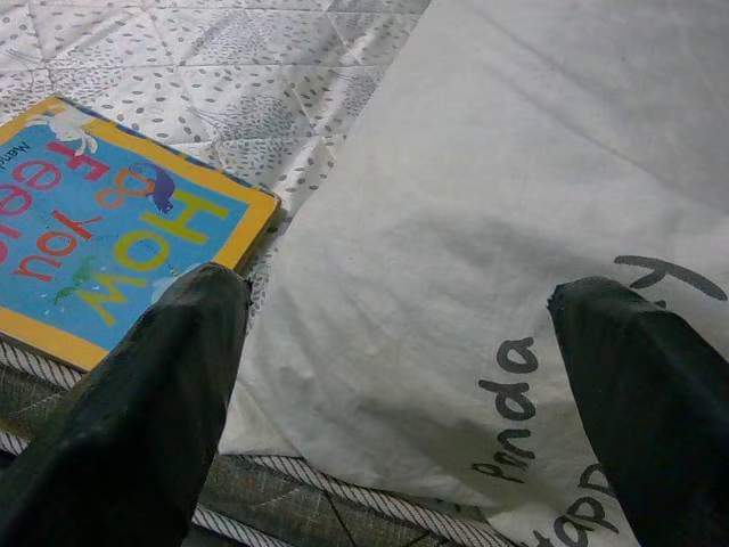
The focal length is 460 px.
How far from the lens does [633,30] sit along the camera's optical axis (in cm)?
26.0

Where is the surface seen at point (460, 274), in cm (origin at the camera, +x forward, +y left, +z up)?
(18.7, -3.9, -0.2)

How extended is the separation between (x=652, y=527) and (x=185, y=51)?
48.0cm

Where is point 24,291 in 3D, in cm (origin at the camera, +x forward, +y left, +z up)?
(25.9, 18.9, -1.2)

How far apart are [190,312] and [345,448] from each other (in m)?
0.175

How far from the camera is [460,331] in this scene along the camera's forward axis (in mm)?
185

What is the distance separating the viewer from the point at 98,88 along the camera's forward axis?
374 mm

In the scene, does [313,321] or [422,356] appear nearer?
[422,356]

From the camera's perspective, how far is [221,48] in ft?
1.463

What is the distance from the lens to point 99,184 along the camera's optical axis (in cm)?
31.3

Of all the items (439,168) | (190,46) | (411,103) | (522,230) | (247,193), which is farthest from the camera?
(190,46)

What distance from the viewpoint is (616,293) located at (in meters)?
0.086

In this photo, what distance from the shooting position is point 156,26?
44.2 centimetres

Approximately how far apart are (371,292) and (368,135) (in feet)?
0.370

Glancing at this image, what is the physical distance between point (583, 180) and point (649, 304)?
121 mm

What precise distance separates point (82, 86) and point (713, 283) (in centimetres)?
43.3

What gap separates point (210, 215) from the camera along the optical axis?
32.0 cm

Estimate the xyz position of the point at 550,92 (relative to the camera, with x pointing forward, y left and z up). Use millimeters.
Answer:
(224, -90, 86)

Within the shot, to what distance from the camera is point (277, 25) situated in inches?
19.49

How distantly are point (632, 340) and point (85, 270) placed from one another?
0.947 feet

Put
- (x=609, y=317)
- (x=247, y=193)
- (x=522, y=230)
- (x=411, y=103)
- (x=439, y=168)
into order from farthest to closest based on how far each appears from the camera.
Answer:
(x=247, y=193)
(x=411, y=103)
(x=439, y=168)
(x=522, y=230)
(x=609, y=317)

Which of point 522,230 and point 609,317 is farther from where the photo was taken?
point 522,230

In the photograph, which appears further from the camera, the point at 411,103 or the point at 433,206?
the point at 411,103
